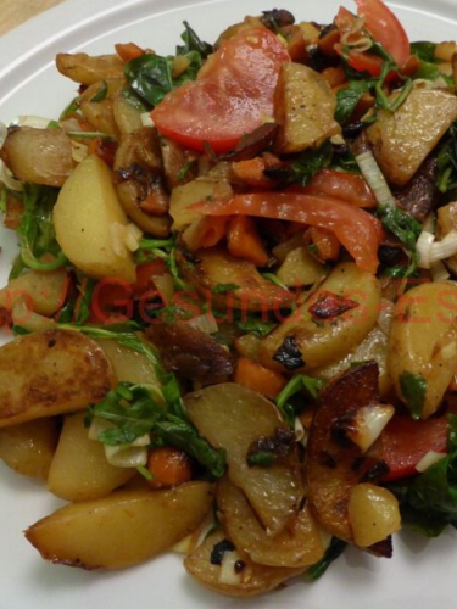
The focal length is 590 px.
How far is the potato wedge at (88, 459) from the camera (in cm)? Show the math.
Edge pixels: (64, 417), (123, 484)
Real span ≈ 2.4 cm
Apparent span = √((123 - 64)² + (484 - 417)²) = 89 px
Distance from the camera = focal length · real span / apparent span = 590 · 2.4 / 89 = 15.9 cm
